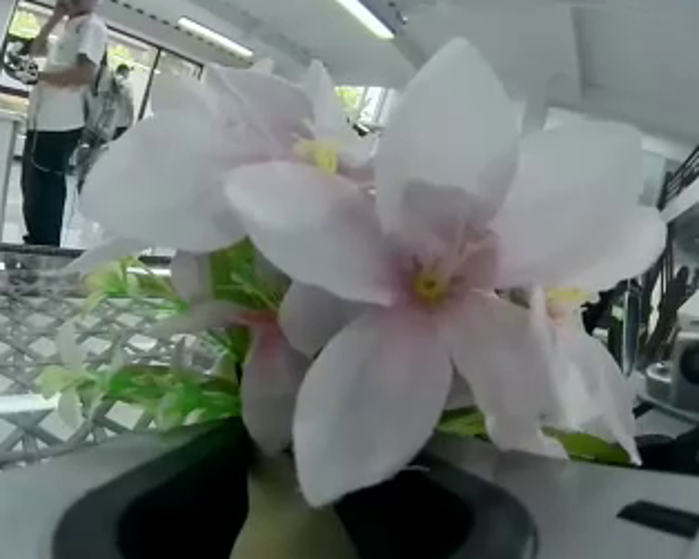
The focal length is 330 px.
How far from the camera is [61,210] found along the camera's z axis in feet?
4.036

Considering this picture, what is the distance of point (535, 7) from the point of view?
214.3cm

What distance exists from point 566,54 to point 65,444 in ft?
13.021

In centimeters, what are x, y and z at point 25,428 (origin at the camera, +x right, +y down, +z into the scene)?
(-18.0, 9.2, 13.1)

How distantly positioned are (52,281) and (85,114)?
1472 millimetres

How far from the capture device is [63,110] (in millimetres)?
1044

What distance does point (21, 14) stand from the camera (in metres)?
2.660

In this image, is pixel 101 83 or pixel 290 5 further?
pixel 290 5

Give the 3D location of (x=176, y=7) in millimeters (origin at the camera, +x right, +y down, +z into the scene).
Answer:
(-2251, -3780, 3364)

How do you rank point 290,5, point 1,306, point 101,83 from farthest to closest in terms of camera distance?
1. point 290,5
2. point 101,83
3. point 1,306

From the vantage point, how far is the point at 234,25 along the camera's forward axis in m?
3.669

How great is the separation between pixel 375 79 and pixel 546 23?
9.437 ft

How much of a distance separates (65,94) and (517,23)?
3.491 meters

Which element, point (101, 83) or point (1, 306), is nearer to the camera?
point (1, 306)

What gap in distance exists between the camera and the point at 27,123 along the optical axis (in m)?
0.988

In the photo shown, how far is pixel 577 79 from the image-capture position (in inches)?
113.58

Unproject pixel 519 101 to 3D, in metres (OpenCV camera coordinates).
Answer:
(2.119, -2.080, 3.610)

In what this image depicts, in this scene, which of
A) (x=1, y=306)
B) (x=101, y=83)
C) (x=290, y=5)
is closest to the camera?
(x=1, y=306)

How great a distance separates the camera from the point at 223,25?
12.223 feet

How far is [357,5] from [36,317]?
338.8cm

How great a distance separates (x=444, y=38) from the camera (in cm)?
319.2

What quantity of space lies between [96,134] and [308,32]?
390.4 cm
